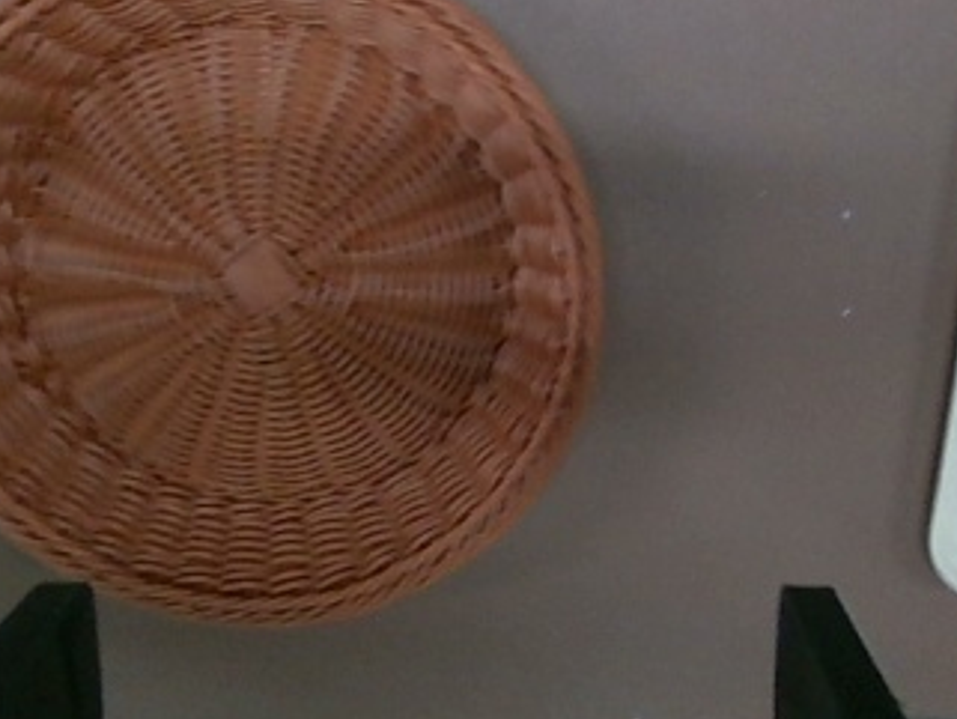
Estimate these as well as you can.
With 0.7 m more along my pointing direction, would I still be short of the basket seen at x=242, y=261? no
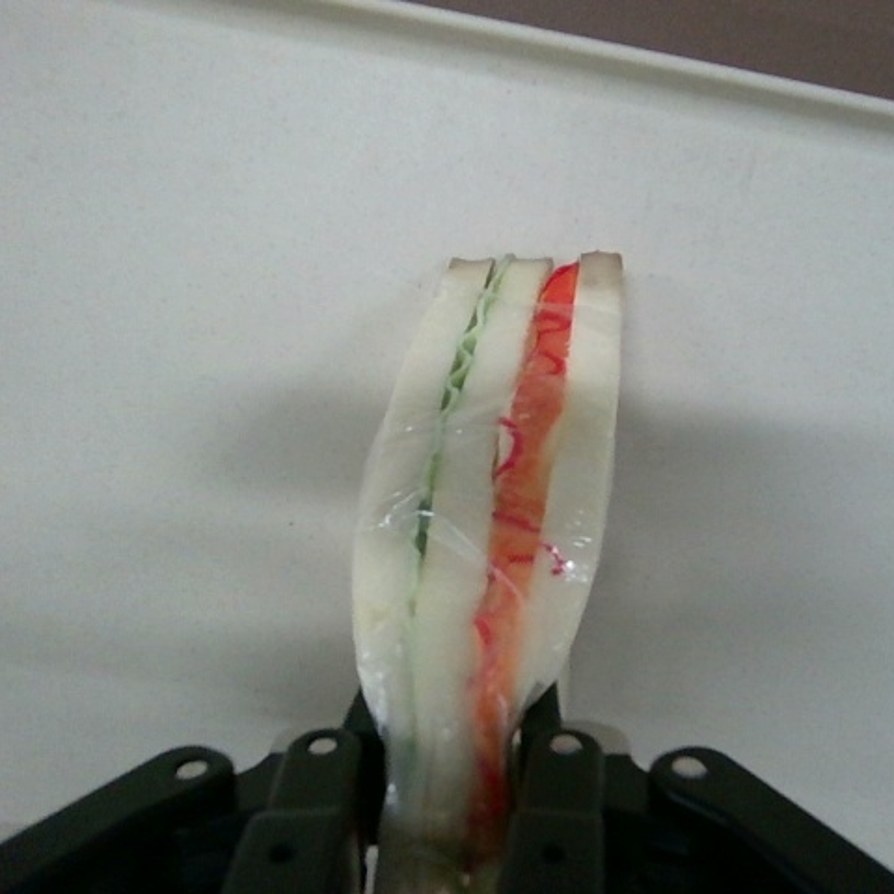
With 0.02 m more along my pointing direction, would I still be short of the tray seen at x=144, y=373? yes
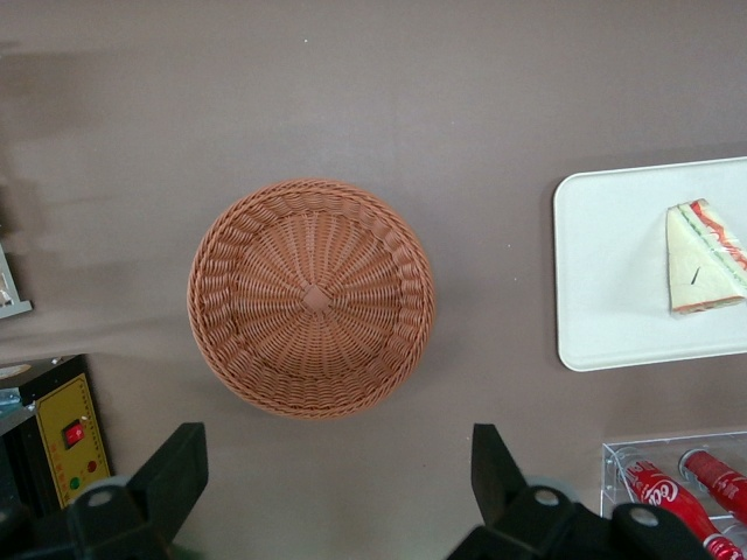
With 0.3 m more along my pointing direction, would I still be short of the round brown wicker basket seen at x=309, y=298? yes
